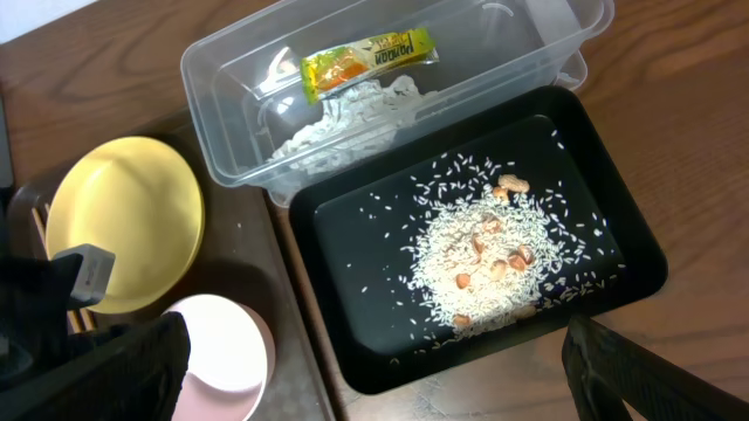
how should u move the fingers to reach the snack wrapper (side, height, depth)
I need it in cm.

left by 3.2, then up by 4.5, then forward by 32.0

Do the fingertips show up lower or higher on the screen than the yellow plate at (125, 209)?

lower

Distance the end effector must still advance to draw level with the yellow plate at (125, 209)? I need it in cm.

30.3

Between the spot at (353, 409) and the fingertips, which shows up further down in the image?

the spot at (353, 409)

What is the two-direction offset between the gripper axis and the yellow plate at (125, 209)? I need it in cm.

left by 27.2, then down by 10.2

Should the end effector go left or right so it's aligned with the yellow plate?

left

